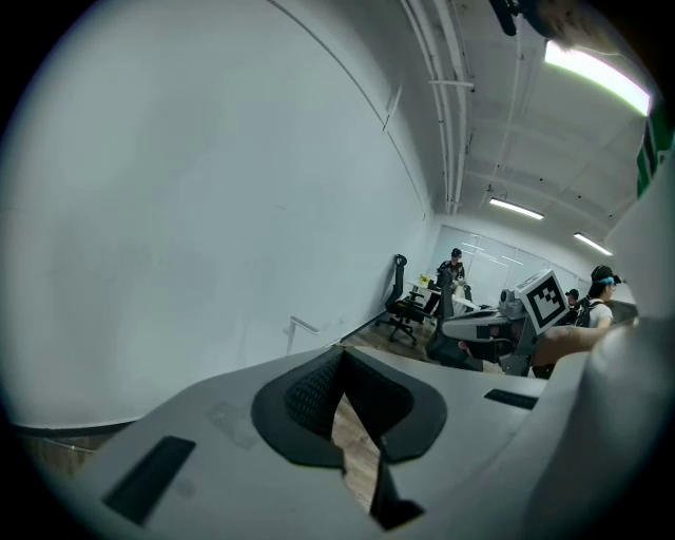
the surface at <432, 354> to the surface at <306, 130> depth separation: 62.3 centimeters.
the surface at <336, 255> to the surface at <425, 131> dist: 247.7 centimeters.
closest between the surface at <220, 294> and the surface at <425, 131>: The surface at <220, 294>.
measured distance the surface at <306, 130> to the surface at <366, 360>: 90.3 centimeters.
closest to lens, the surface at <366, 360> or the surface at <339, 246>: The surface at <366, 360>.
